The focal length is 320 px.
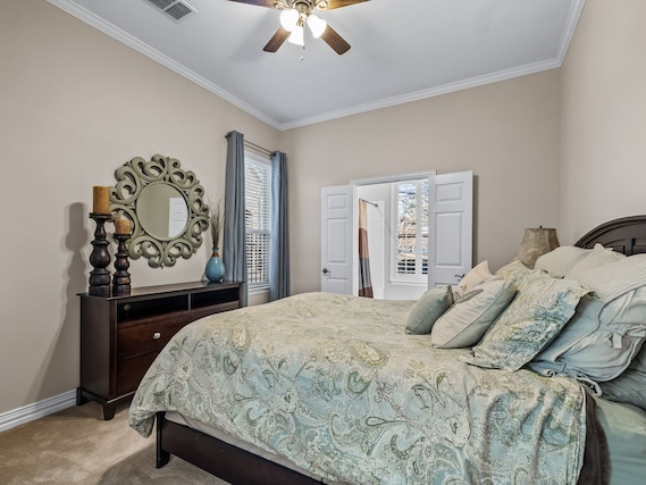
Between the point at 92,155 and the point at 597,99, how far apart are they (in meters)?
3.65

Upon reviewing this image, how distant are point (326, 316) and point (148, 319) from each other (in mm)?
1437

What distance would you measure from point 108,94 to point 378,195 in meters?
4.20

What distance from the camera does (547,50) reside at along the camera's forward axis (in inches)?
119

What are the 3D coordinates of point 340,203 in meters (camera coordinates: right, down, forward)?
(0.22, -0.51, 4.20)

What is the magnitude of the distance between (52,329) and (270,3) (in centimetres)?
277

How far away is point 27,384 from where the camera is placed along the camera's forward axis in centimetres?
214

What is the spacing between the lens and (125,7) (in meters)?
2.43

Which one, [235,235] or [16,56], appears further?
[235,235]

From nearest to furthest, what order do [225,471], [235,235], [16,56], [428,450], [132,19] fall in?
[428,450] < [225,471] < [16,56] < [132,19] < [235,235]

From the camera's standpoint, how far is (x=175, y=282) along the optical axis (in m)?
3.17

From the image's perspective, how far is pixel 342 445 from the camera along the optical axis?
1.14 meters

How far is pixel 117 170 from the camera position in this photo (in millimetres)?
2675

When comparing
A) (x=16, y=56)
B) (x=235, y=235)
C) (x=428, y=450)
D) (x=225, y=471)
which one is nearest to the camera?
(x=428, y=450)

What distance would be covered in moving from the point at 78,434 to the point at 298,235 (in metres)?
3.18

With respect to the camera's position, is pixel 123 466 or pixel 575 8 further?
pixel 575 8

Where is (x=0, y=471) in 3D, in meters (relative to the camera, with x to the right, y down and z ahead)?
(-1.67, 1.19, 1.61)

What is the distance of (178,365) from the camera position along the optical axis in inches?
61.5

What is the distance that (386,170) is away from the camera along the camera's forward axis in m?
4.00

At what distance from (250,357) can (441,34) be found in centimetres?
299

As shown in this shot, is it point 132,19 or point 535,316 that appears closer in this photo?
point 535,316

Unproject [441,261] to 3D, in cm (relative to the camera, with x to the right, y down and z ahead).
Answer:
(131, 22, 358)

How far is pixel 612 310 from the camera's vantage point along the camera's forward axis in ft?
3.20
